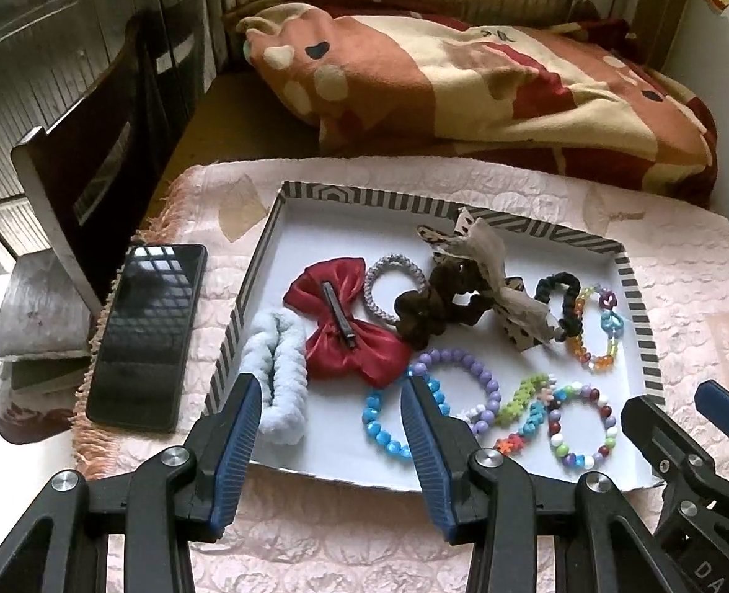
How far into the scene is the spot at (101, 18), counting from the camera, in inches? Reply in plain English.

From the viewpoint of this photo, the spot at (101, 18) is 15.1 in away.

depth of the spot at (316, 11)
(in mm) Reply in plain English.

In this image, the depth of the spot at (316, 11) is roughly 352 mm.

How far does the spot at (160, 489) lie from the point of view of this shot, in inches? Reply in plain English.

In camera coordinates, the spot at (160, 489) has a depth of 2.5 in.

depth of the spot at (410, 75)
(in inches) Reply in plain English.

In camera coordinates, the spot at (410, 75) has a depth of 11.9 in.

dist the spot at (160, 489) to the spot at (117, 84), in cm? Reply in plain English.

The distance from the spot at (160, 489) to the spot at (117, 84) is 46.8 cm.

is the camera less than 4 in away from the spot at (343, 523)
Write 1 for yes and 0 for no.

0

